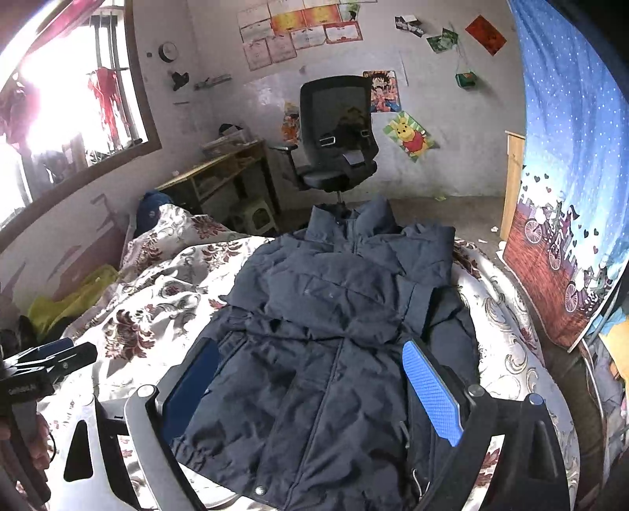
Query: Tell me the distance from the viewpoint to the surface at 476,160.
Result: 1.482 metres
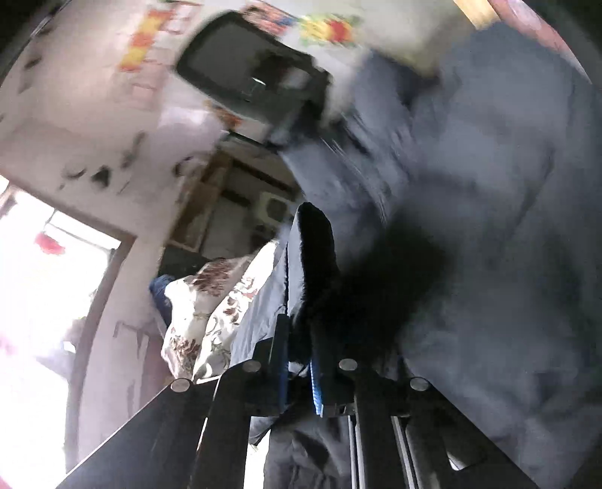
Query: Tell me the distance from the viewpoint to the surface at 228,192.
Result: 1.798 metres
